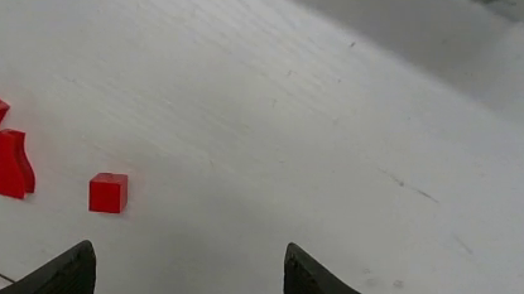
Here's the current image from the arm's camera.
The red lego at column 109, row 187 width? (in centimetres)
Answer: approximately 2 centimetres
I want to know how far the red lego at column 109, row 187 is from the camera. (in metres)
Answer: approximately 0.25 metres
